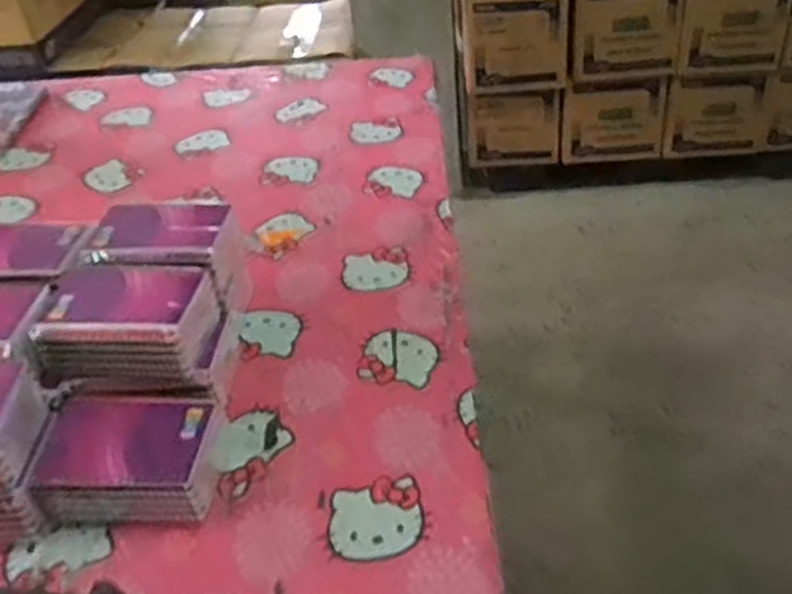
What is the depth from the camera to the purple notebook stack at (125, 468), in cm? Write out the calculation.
Edges: (31, 468), (217, 468)
Actual span across the line of sight ≈ 16.1 cm
Apparent span = 217 - 31 = 186 px
Focal length ≈ 760 px
Distance = focal length * actual span / apparent span = 760 * 16.1 / 186 = 65.8 cm
